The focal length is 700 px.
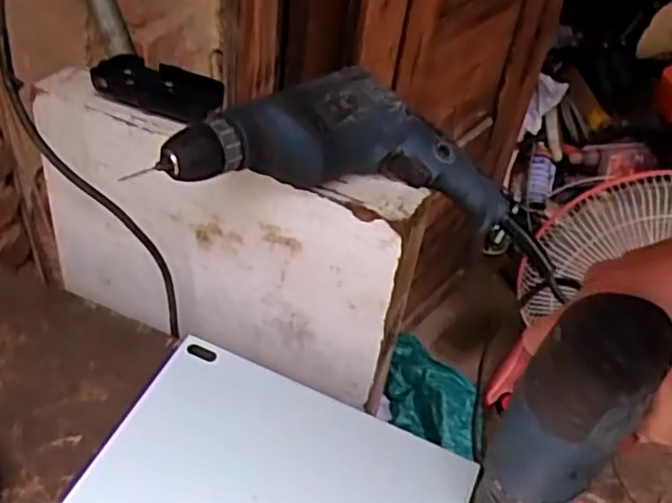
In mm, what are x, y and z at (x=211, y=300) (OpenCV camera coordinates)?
(-119, 47, 664)

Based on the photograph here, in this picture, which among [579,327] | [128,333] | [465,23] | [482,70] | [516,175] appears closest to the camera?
[579,327]

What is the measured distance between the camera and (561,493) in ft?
1.128

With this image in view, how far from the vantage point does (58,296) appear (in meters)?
0.583

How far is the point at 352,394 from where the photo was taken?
25.63 inches

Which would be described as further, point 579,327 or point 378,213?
point 378,213

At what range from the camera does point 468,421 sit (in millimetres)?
1250

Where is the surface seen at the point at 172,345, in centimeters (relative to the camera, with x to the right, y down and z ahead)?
(-13.2, 7.5, 55.9)

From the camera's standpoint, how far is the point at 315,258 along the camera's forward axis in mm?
574

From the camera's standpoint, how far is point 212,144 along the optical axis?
464 millimetres

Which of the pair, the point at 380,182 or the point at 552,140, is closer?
the point at 380,182

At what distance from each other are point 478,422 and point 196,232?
0.863 meters

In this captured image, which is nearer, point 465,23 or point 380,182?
point 380,182

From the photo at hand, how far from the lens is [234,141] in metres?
0.479

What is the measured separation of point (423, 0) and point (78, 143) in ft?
1.650

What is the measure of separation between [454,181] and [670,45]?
5.938ft

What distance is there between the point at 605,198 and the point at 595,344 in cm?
88.1

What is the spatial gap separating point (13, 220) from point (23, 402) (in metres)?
0.457

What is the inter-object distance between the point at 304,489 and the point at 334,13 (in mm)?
591

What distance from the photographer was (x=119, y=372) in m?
0.530

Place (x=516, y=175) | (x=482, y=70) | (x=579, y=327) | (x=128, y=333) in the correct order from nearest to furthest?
(x=579, y=327) < (x=128, y=333) < (x=482, y=70) < (x=516, y=175)

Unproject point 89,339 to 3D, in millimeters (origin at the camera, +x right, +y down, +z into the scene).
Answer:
(-196, 71, 554)

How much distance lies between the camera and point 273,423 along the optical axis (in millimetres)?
502
